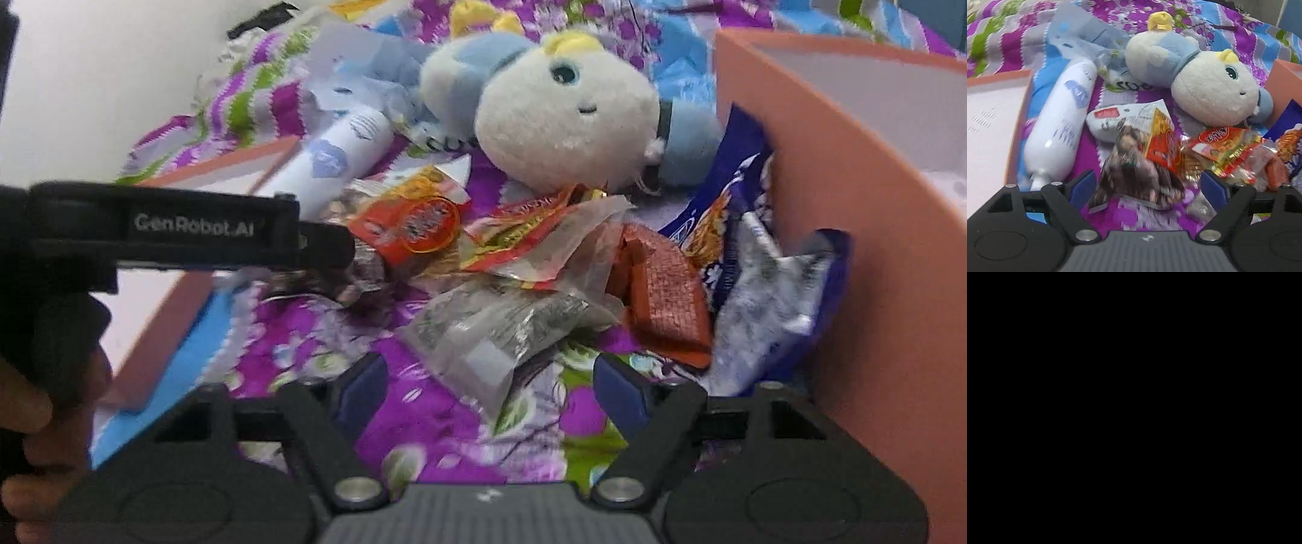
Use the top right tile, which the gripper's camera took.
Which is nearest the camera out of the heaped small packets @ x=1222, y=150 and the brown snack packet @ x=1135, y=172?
The brown snack packet
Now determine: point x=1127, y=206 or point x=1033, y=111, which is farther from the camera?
Point x=1033, y=111
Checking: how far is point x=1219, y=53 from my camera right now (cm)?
Roughly 26.7 cm
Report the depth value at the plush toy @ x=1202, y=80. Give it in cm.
Roughly 25.8 cm
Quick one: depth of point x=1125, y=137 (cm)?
Roughly 21.3 cm
